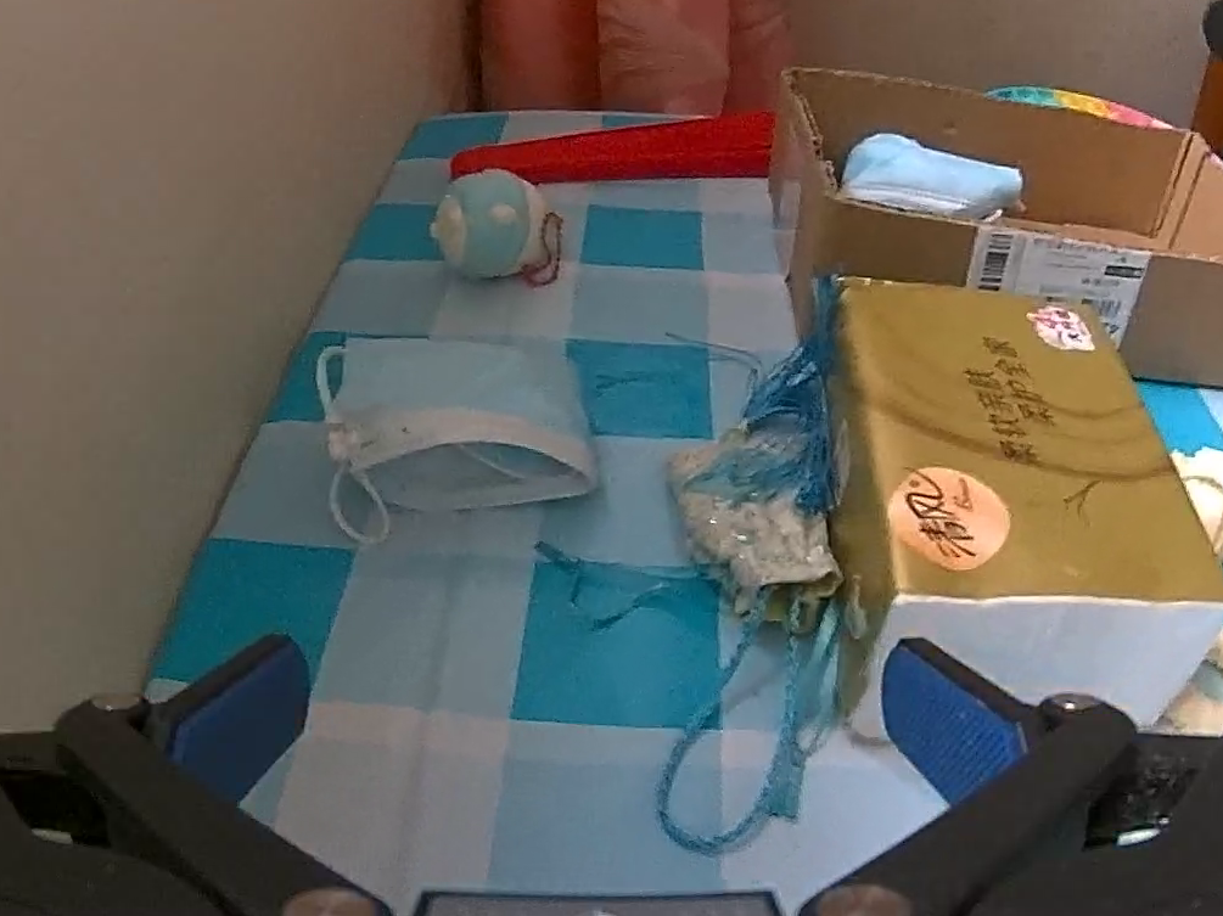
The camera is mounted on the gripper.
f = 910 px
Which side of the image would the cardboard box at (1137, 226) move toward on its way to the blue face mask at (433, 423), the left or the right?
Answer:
Left.
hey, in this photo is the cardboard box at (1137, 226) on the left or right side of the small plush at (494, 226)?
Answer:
Right.
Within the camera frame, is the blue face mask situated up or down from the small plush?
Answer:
Down.
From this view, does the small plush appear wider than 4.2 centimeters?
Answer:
Yes.
